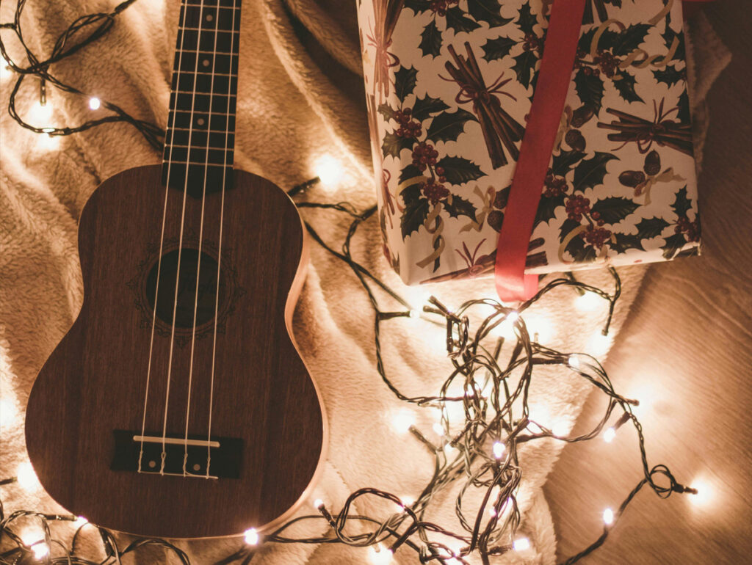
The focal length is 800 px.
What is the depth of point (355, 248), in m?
0.567
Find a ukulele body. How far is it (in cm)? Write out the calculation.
Location: (233, 391)
Opposite edges: (164, 536), (197, 199)
Apparent size = √((197 - 164)² + (536 - 199)²) = 339 px
True size ≈ 20.4 cm
Distance = focal length × true size / apparent size = 800 × 20.4 / 339 = 48.1 cm
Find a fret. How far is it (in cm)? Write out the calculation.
Location: (200, 121)
Opposite edges: (167, 119), (233, 123)
Apparent size = √((233 - 167)² + (123 - 119)²) = 66 px
True size ≈ 4.1 cm
Distance = focal length × true size / apparent size = 800 × 4.1 / 66 = 49.7 cm
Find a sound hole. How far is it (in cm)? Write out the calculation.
Location: (186, 288)
Opposite edges: (157, 317), (214, 259)
Apparent size = √((214 - 157)² + (317 - 259)²) = 81 px
True size ≈ 5.0 cm
Distance = focal length × true size / apparent size = 800 × 5.0 / 81 = 49.4 cm
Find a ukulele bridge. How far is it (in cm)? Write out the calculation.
Location: (178, 456)
Opposite edges: (114, 450), (241, 460)
Apparent size = √((241 - 114)² + (460 - 450)²) = 127 px
True size ≈ 7.5 cm
Distance = focal length × true size / apparent size = 800 × 7.5 / 127 = 47.2 cm
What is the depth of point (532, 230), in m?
0.453
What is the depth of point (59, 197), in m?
0.566
